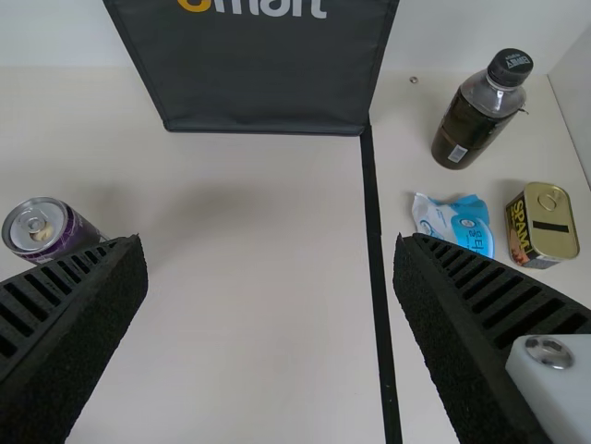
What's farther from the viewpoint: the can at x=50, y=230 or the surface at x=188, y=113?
the surface at x=188, y=113

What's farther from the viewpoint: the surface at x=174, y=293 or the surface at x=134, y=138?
the surface at x=134, y=138

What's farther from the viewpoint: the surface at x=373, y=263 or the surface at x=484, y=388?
the surface at x=373, y=263

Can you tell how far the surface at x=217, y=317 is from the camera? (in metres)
approx. 0.424 meters

